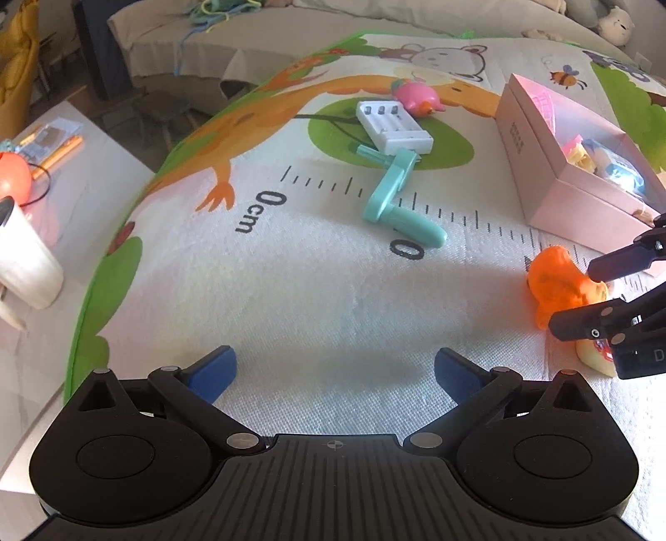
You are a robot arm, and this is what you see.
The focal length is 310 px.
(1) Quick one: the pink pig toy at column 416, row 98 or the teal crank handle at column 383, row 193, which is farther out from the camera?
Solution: pink pig toy
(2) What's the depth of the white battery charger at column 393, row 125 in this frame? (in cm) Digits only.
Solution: 26.0
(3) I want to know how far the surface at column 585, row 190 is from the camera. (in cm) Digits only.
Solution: 16.9
